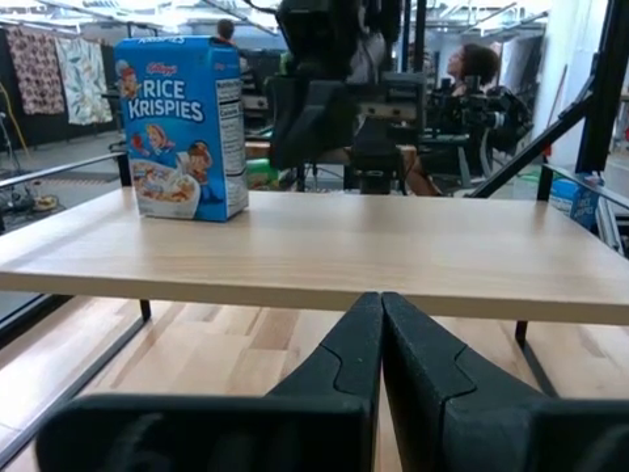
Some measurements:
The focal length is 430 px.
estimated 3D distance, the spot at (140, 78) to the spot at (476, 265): 26.0 cm
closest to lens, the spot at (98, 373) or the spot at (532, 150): The spot at (98, 373)
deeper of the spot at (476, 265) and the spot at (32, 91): The spot at (32, 91)
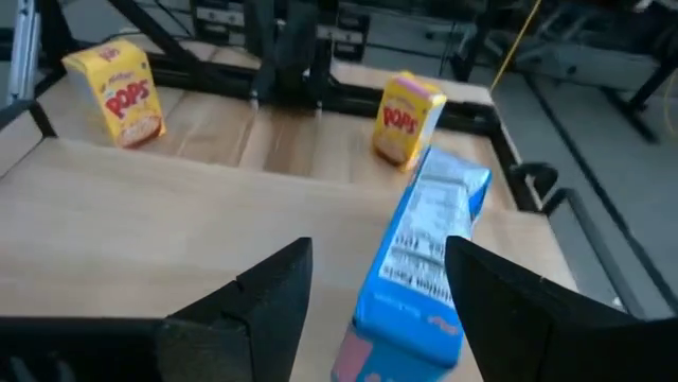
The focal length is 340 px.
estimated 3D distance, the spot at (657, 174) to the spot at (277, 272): 289.7 cm
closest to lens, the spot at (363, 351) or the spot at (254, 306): The spot at (254, 306)
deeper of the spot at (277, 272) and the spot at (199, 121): The spot at (199, 121)
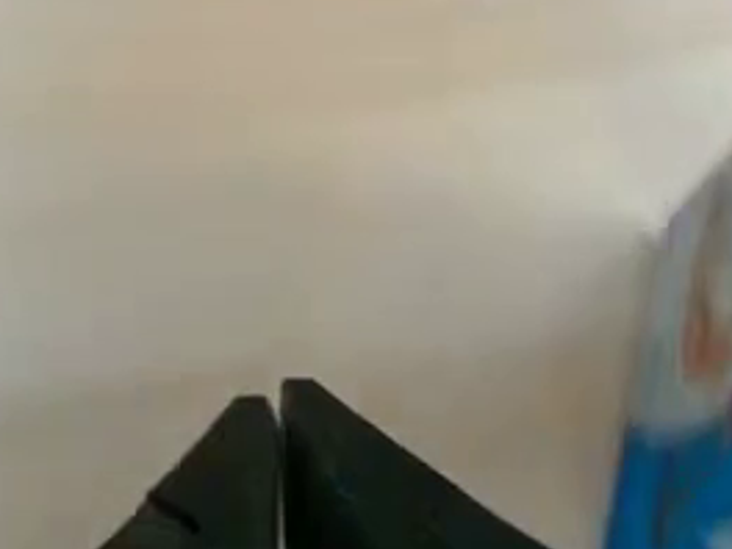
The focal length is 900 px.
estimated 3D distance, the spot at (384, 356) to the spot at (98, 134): 5.9 cm
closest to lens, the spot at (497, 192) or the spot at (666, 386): The spot at (666, 386)
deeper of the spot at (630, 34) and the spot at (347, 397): The spot at (630, 34)
